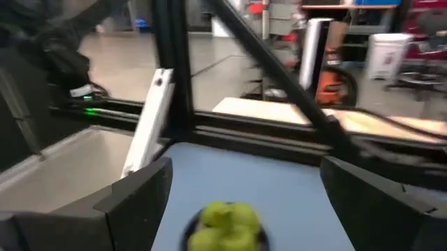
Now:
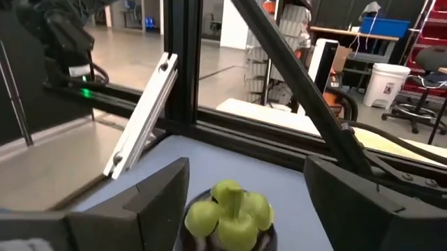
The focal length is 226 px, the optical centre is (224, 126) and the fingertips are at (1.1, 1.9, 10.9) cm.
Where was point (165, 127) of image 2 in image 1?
[168, 135]
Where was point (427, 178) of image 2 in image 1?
[416, 155]
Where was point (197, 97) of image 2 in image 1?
[194, 101]
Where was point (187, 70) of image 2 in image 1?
[183, 80]
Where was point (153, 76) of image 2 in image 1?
[150, 90]
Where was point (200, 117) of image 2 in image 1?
[200, 121]
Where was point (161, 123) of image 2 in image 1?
[165, 132]
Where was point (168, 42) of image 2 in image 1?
[159, 56]
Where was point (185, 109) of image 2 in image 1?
[185, 116]
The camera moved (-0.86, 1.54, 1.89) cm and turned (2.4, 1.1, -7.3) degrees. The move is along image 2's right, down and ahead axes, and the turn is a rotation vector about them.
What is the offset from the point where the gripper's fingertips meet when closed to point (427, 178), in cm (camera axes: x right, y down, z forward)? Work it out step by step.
In image 1: (416, 155)
Lens distortion: small
With the camera's turn undone = (416, 155) rotated by (-2.4, -1.1, 7.3) degrees = (404, 188)
Parallax in x = 404 - 427 = -23 px
Pixels from centre = 404 - 224 = 180 px
Depth = (focal length · move right - pixels from centre · move ahead) / parallax = (226 · (-0.86) - 180 · 1.89) / (-23) = (-194.36 - 340.2) / (-23) = -534.56 / (-23) = 23.2 cm
Right of the camera ≈ 21.0 cm
Down from the camera ≈ 5.4 cm
Offset = (right, down, depth) - fingertips = (21.0, 5.4, 23.2) - (1.1, 1.9, 10.9) = (19.9, 3.5, 12.3) cm
Between the fingers? no
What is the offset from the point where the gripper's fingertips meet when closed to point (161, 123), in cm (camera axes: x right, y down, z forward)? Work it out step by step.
In image 1: (165, 132)
Lens distortion: small
With the camera's turn undone = (165, 132) rotated by (-2.4, -1.1, 7.3) degrees = (159, 134)
Parallax in y = 134 - 123 = 11 px
Pixels from centre = 134 - 126 = 8 px
Depth = (focal length · move down - pixels from centre · move ahead) / parallax = (226 · 1.54 - 8 · 1.89) / 11 = (348.04 - 15.12) / 11 = 332.92 / 11 = 30.3 cm
Right of the camera = (x - centre x) · depth / focal length = (161 - 224) · 30.3 / 226 = -8.4 cm
Down from the camera = (y - centre y) · depth / focal length = (123 - 126) · 30.3 / 226 = -0.4 cm
Offset = (right, down, depth) - fingertips = (-8.4, -0.4, 30.3) - (1.1, 1.9, 10.9) = (-9.5, -2.3, 19.4) cm
Between the fingers? no
